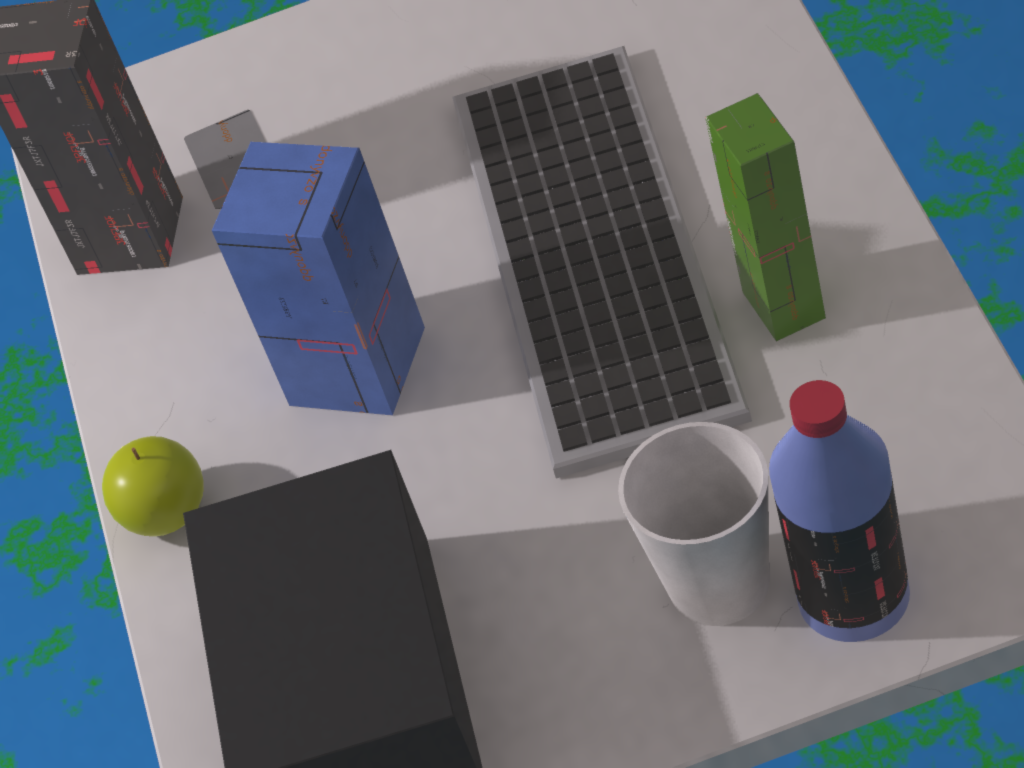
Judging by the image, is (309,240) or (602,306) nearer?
(309,240)

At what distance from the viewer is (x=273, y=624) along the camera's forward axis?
1.50 meters

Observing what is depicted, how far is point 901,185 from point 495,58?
0.34 meters

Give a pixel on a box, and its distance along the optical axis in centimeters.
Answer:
[320,276], 160.4 centimeters

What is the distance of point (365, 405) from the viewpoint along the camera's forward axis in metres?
1.71

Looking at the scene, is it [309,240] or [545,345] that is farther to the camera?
[545,345]

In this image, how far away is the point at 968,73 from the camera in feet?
9.76

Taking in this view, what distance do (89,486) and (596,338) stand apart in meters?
1.29

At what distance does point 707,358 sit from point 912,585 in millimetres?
215

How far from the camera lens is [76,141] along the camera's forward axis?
5.712 ft

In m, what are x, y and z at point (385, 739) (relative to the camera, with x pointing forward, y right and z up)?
(1.437, -0.071, -0.198)

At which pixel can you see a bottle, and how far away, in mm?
(839, 518), 1428 mm

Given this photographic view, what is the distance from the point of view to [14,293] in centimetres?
307.6

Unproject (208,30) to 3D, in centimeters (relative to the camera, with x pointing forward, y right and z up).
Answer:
(330.2, -38.9, 45.3)

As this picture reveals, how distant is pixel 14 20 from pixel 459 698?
56.9 centimetres

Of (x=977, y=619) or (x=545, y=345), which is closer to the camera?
(x=977, y=619)

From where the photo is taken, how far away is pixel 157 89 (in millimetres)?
1960

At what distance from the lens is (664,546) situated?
147.4cm

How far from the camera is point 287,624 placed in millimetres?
1497
